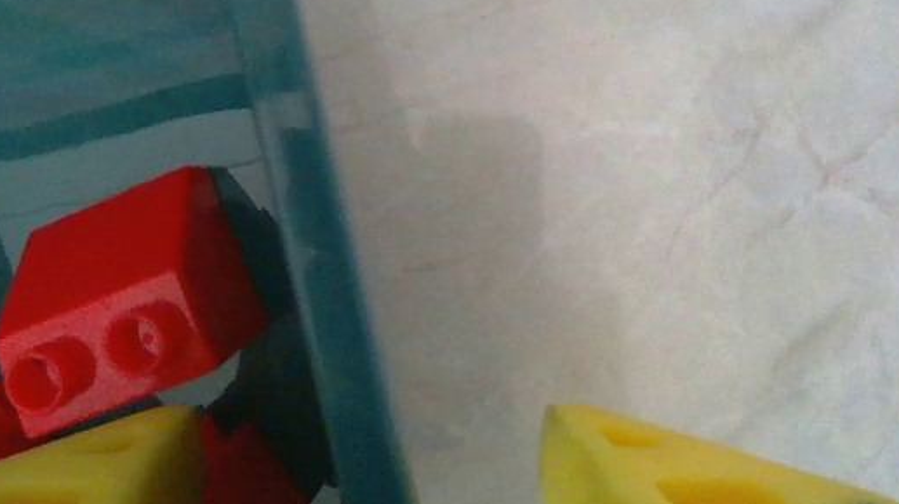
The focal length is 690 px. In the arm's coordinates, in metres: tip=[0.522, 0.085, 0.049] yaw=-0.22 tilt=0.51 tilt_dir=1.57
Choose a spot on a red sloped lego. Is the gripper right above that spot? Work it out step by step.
Red sloped lego: at (133, 296)
Where the gripper would land: (389, 386)
Offset right in the image ≈ -0.035 m
Offset up in the image ≈ 0.020 m
Image right, in the arm's axes = (cos(yaw), sin(yaw)) = (cos(-0.22), sin(-0.22)) = (0.976, -0.218)
Image up, in the arm's axes = (-sin(yaw), cos(yaw)) = (0.218, 0.976)
Move = offset right × image right + offset up × image up = -0.035 × (0.976, -0.218) + 0.020 × (0.218, 0.976) = (-0.030, 0.027) m
New position = tip + move = (0.522, 0.085) + (-0.030, 0.027) = (0.492, 0.112) m
Length of the move = √((-0.030)² + 0.027²) = 0.040 m
Lined up (within 0.02 m)? 0.040 ≥ 0.02, so no
